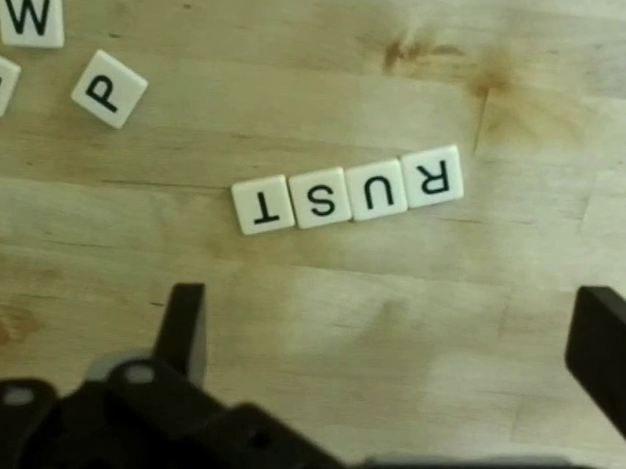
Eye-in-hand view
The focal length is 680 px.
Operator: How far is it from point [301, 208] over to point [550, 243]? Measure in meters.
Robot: 0.09
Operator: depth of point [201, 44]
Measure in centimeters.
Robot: 21
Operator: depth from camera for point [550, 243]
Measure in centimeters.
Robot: 24
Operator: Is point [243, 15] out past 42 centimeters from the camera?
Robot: No
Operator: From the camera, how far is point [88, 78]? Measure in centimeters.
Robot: 21
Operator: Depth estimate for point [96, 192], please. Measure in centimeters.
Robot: 23
